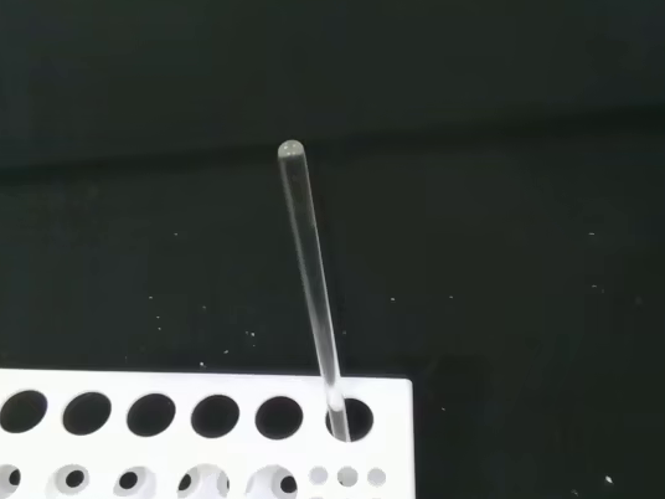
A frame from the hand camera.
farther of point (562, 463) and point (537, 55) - point (537, 55)
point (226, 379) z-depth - 0.354 m
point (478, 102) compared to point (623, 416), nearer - point (623, 416)
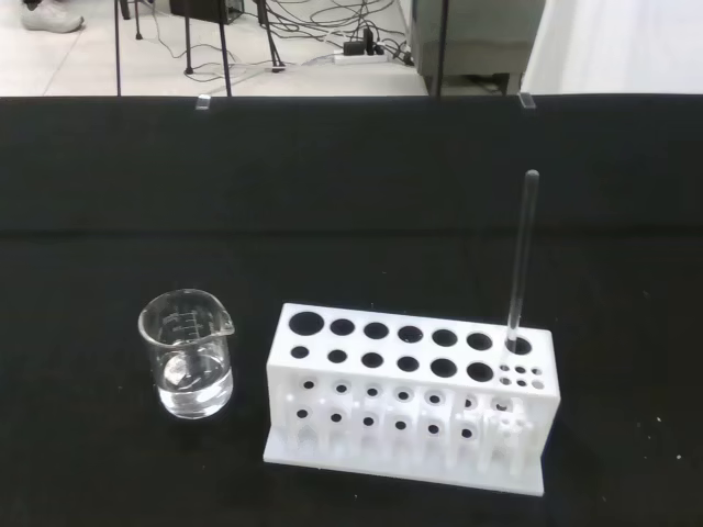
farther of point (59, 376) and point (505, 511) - point (59, 376)
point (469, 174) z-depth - 0.903 m
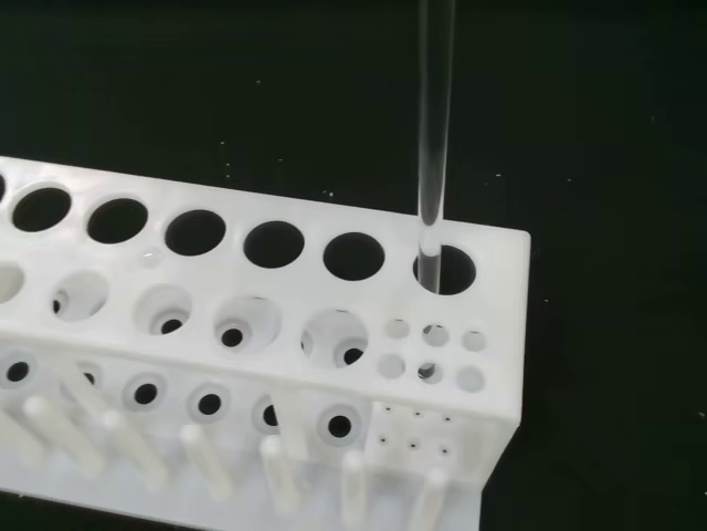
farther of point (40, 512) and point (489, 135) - point (489, 135)
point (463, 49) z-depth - 0.426 m
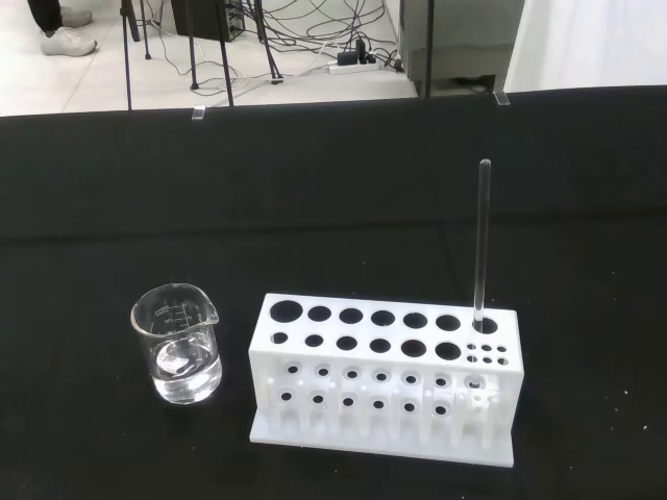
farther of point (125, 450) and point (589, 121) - point (589, 121)
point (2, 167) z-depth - 0.942 m
